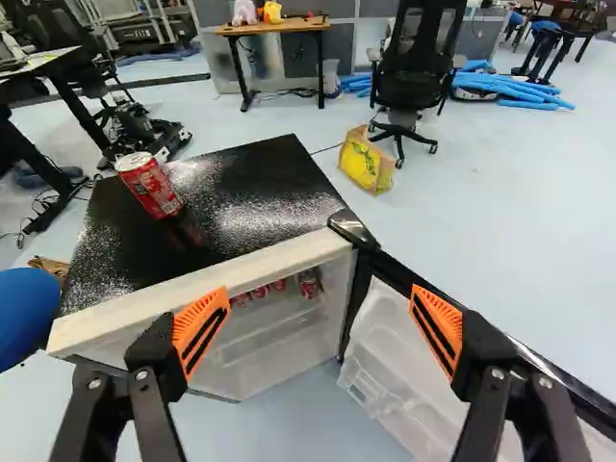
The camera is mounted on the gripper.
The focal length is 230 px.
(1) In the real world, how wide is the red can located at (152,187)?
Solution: 6.0cm
